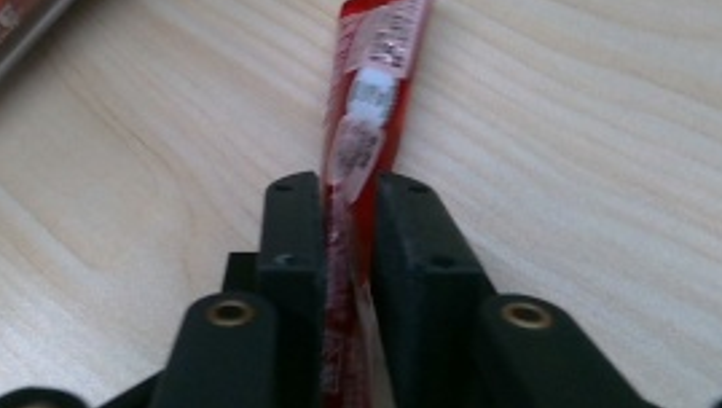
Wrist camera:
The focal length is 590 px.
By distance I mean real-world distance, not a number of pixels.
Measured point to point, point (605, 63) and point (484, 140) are 0.038 m apart.
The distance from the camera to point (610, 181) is 0.135 m.
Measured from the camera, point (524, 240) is 0.128 m away.
